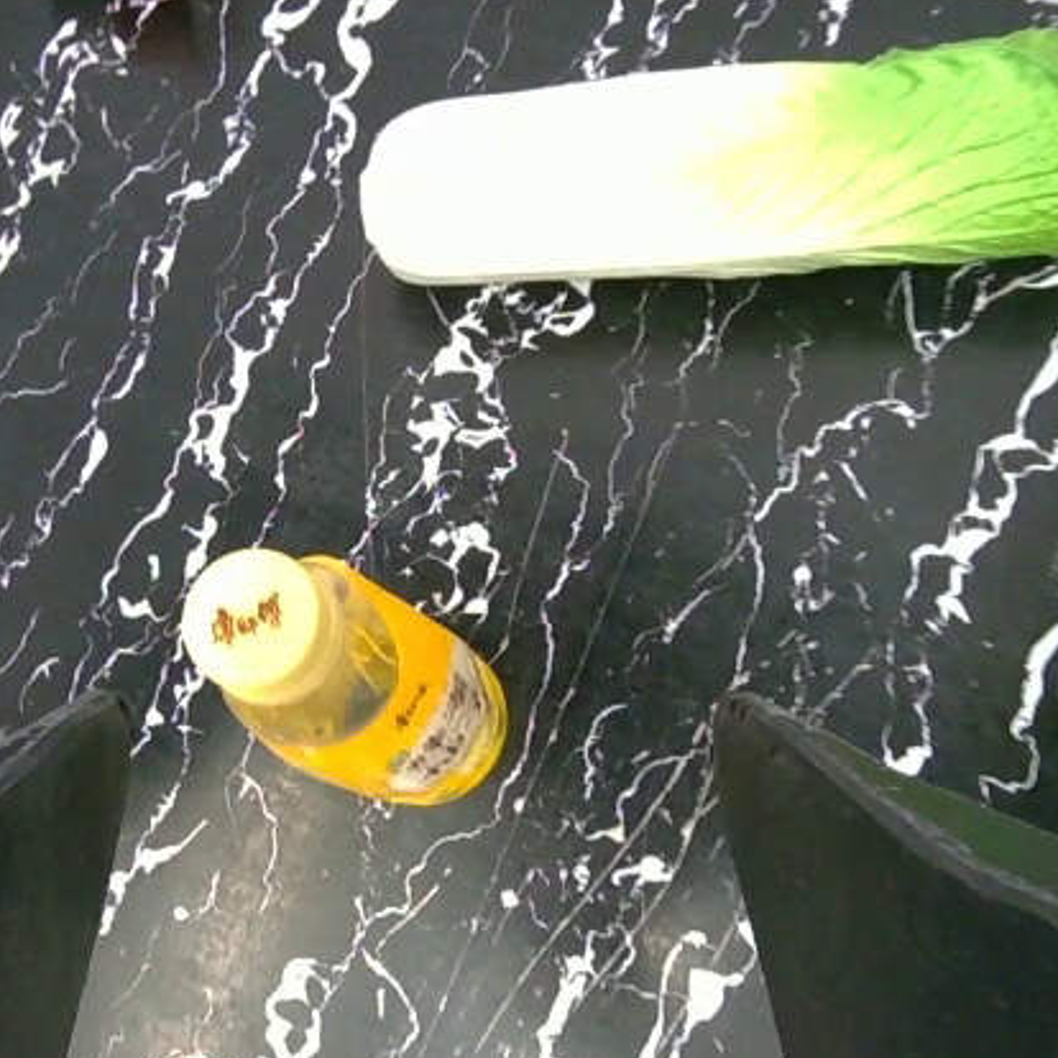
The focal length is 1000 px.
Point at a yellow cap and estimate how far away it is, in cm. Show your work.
Pixel: (259, 627)
Opposite edges: (205, 572), (315, 682)
Size in the image = sqrt((315 - 205)^2 + (682 - 572)^2) = 156 px
Real size: about 3.2 cm
Distance = focal length * real size / size in the image = 1000 * 3.2 / 156 = 20.5 cm
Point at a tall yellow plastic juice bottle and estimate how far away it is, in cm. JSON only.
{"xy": [351, 683], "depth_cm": 22.4}
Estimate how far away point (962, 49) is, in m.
0.358
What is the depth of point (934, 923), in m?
0.083
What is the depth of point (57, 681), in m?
0.444
